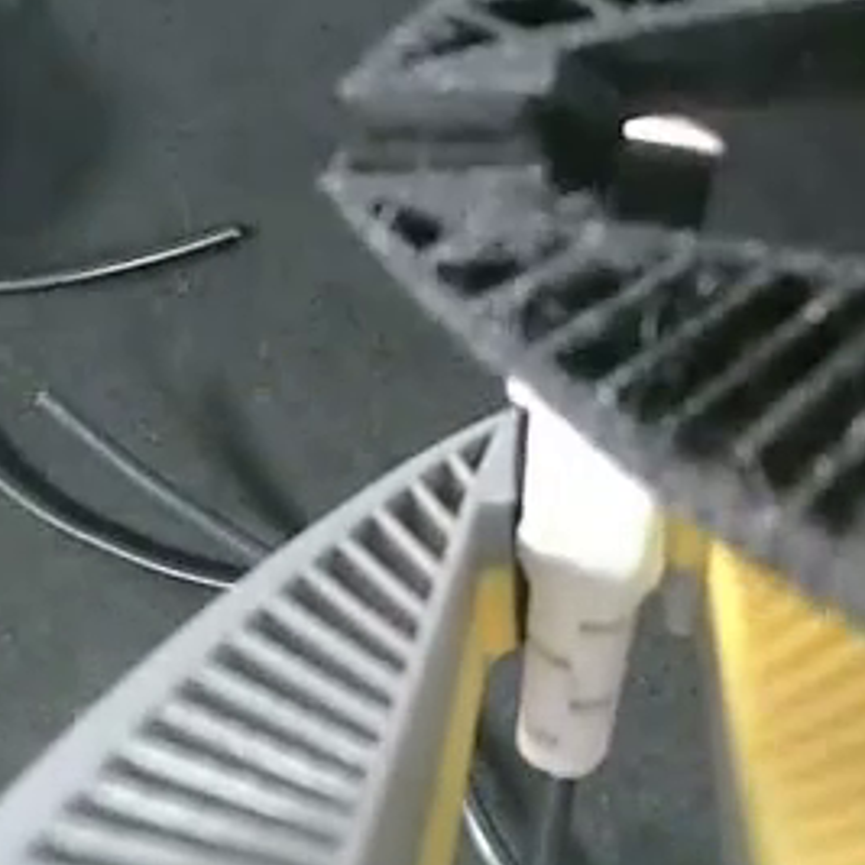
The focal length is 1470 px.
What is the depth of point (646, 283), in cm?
9.3
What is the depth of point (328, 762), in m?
0.090
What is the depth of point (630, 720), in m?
0.259
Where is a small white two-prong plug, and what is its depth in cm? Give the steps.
Location: (565, 643)
Opposite edges: (524, 580), (657, 578)
Span in the image = √((657 − 524)² + (580 − 578)²) = 133 px
Real span ≈ 1.1 cm
Depth = focal length × real span ÷ span in the image = 1470 × 1.1 ÷ 133 = 12.2 cm
